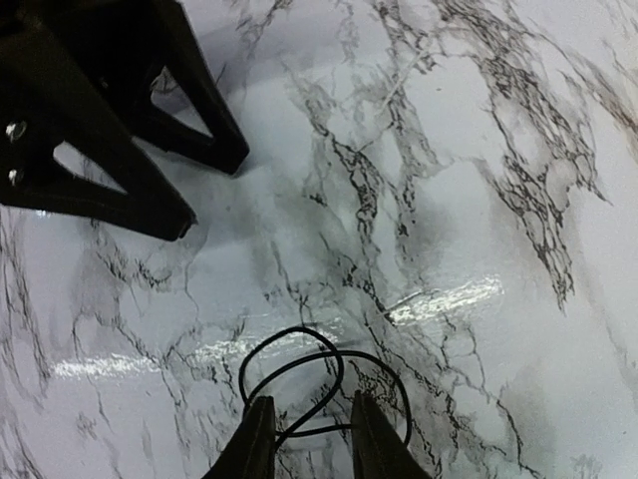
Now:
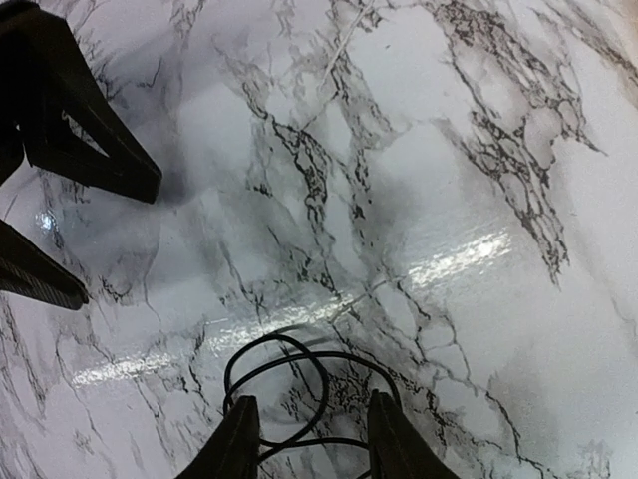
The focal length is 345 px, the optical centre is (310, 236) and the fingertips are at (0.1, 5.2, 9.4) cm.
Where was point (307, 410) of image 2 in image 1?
[336, 406]
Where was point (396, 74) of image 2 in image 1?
[444, 114]
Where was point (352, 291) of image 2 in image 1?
[391, 299]
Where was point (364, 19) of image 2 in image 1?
[420, 61]
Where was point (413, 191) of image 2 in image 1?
[451, 217]
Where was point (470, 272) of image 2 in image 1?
[492, 292]
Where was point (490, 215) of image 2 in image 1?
[513, 245]
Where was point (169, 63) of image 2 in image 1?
[234, 69]
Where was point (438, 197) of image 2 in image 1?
[471, 225]
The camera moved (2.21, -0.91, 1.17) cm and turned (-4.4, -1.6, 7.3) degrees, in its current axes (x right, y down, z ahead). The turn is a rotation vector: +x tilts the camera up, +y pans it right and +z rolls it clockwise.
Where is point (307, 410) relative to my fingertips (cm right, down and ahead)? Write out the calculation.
In image 1: (336, 406)
Lens distortion: significant, but it mostly cancels in the depth
Corrected for the turn = (336, 406) rotated by (4.4, 1.6, -7.3) degrees = (364, 370)
Disparity in x = 364 − 307 = 57 px
Pixels from centre = 364 − 310 = 54 px
Depth = (focal length × move right − pixels from centre × move ahead) / disparity = (345 × 2.21 − 54 × 1.17) / 57 = (762.45 − 63.18) / 57 = 699.27 / 57 = 12.3 cm
Right of the camera ≈ -0.1 cm
Down from the camera ≈ 6.8 cm
From the fingertips = (right, down, depth) − fingertips = (-0.1, 6.8, 12.3) − (0.1, 5.2, 9.4) = (-0.2, 1.6, 2.9) cm
Would closing now pinch that exact spot? no
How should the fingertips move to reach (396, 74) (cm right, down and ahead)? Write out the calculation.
In image 1: (444, 114)
Lens distortion: too large to triangulate
Depth ≈ 12.0 cm
Right of the camera ≈ 3.3 cm
Down from the camera ≈ -6.3 cm
From the fingertips = (right, down, depth) − fingertips = (3.3, -6.3, 12.0) − (0.1, 5.2, 9.4) = (3.2, -11.5, 2.6) cm
Would closing now pinch that exact spot? no
